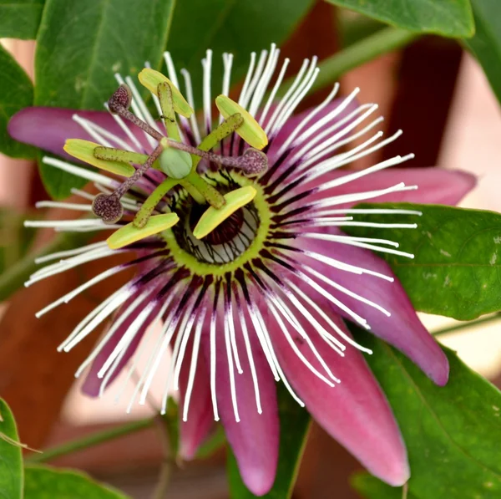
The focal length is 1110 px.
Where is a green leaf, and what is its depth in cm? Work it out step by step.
Position in the image: (285, 452)
Endpoints: (249, 498), (301, 407)
Span in pixels = sqrt((301 - 249)^2 + (498 - 407)^2) = 105 px
Physical span: about 2.0 cm
Distance = focal length * physical span / span in pixels = 1110 * 2.0 / 105 = 21.1 cm
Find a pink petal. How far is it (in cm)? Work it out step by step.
Position in the image: (251, 423)
Endpoints: (235, 319), (265, 493)
Span in pixels = sqrt((265 - 235)^2 + (493 - 319)^2) = 177 px
Physical span: about 3.2 cm
Distance = focal length * physical span / span in pixels = 1110 * 3.2 / 177 = 20.1 cm
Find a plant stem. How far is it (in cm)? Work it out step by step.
Position in the image: (358, 56)
Endpoints: (280, 93), (415, 33)
Span in pixels = sqrt((415 - 280)^2 + (93 - 33)^2) = 148 px
Physical span: about 3.4 cm
Distance = focal length * physical span / span in pixels = 1110 * 3.4 / 148 = 25.5 cm
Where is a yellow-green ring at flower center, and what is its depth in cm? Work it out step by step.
Position in the image: (240, 258)
Endpoints: (187, 268), (268, 206)
Span in pixels = sqrt((268 - 187)^2 + (268 - 206)^2) = 102 px
Physical span: about 1.9 cm
Distance = focal length * physical span / span in pixels = 1110 * 1.9 / 102 = 20.7 cm
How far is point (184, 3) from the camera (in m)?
0.239
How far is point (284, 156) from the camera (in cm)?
20.9
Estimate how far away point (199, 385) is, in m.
0.210
